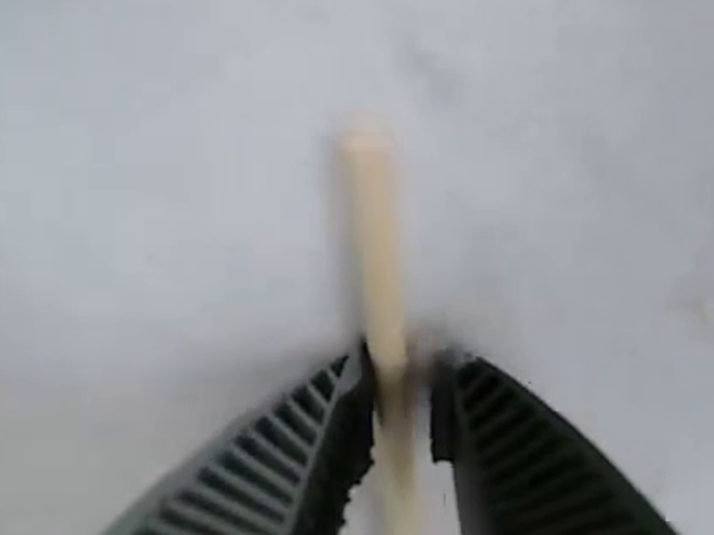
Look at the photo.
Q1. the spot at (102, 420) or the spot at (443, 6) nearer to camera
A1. Of the spot at (102, 420) and the spot at (443, 6), the lower depth value goes to the spot at (443, 6).

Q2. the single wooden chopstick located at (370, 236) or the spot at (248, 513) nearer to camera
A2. Of the single wooden chopstick located at (370, 236) and the spot at (248, 513), the lower depth value goes to the spot at (248, 513).

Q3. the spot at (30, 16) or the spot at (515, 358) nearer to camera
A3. Of the spot at (30, 16) and the spot at (515, 358), the lower depth value goes to the spot at (30, 16).

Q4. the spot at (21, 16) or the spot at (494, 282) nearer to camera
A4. Of the spot at (21, 16) and the spot at (494, 282), the lower depth value goes to the spot at (21, 16).

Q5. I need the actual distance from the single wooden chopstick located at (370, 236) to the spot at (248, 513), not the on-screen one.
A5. The actual distance between the single wooden chopstick located at (370, 236) and the spot at (248, 513) is close to 4 cm.

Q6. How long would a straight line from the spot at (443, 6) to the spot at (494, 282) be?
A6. The distance from the spot at (443, 6) to the spot at (494, 282) is 5 cm.

